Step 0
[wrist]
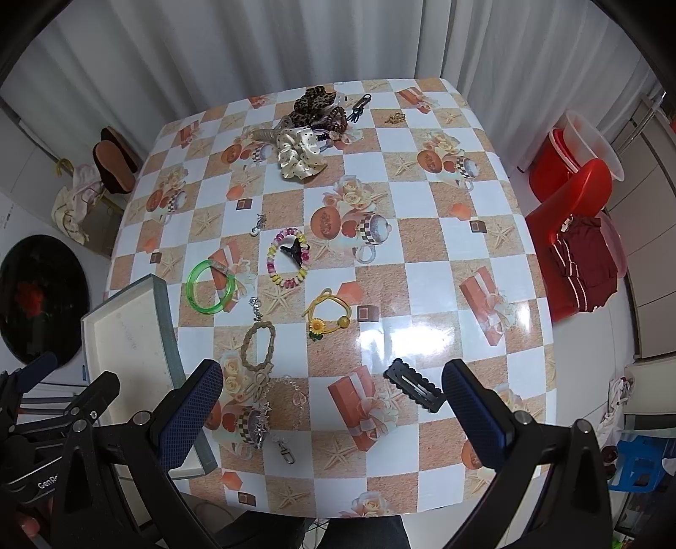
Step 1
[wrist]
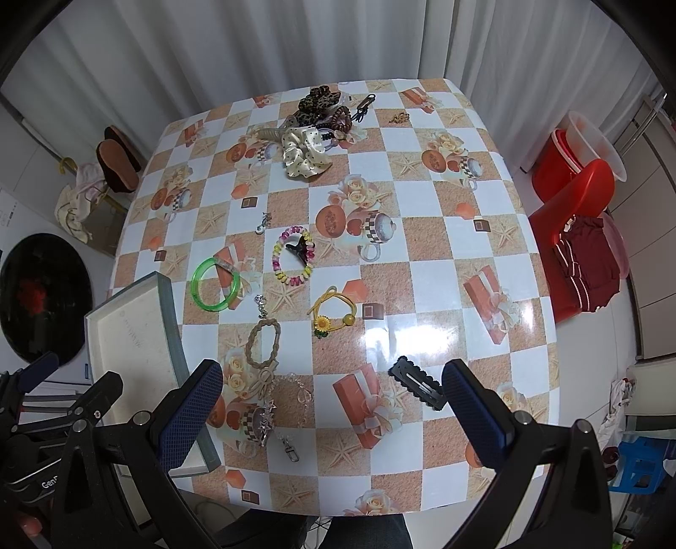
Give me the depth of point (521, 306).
Roughly 282 mm
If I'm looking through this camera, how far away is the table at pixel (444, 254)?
Roughly 319 mm
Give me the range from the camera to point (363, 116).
Roughly 407 mm
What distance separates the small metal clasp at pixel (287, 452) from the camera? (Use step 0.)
Roughly 267 mm
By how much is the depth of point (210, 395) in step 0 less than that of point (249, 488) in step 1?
165 mm
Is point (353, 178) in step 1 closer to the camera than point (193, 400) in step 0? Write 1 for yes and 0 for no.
0
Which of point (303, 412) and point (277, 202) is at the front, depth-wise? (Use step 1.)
Point (303, 412)
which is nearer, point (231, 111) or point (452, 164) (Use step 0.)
Point (452, 164)
